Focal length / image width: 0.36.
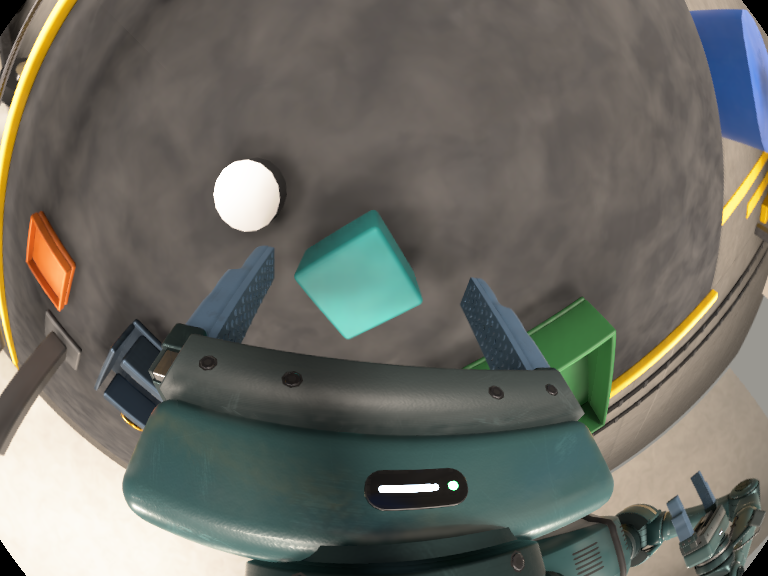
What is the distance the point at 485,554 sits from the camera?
0.082 feet

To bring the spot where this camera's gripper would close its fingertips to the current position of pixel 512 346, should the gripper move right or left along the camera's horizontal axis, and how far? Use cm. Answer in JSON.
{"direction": "right", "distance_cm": 6.0}

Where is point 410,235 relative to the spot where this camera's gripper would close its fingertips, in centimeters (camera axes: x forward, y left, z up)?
(0.9, -2.2, 2.5)

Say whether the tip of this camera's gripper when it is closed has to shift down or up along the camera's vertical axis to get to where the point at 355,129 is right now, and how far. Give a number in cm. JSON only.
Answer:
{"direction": "up", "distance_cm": 7.7}

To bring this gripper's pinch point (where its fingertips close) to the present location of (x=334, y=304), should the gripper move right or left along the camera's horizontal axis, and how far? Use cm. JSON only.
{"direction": "left", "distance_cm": 2.0}

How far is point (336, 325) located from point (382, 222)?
0.061 m

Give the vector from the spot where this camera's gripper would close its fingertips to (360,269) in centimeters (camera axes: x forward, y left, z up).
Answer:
(-2.1, 0.5, 0.3)

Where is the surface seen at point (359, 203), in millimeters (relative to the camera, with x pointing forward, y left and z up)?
(150, 14, 47)

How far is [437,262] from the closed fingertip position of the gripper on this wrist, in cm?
4.5

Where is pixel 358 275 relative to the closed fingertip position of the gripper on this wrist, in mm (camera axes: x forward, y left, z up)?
(-19, 6, 0)

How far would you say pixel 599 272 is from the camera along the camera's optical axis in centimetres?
18.4

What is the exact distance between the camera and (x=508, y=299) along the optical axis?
0.190 metres

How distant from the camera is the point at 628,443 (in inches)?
120.73

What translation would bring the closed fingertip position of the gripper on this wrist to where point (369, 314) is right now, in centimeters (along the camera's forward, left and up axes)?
(-0.7, 0.2, -2.0)

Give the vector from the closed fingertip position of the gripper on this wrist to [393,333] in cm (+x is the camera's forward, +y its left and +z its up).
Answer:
(4.6, -1.3, -3.9)

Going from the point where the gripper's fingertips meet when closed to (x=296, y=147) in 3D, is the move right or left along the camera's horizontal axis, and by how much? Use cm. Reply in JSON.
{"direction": "left", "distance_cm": 4.1}

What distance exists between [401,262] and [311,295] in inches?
1.91

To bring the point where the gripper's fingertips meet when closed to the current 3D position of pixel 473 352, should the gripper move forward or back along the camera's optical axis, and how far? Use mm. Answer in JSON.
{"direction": "forward", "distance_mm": 63}

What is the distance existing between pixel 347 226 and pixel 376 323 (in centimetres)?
5.5

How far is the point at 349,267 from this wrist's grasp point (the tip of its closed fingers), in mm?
24
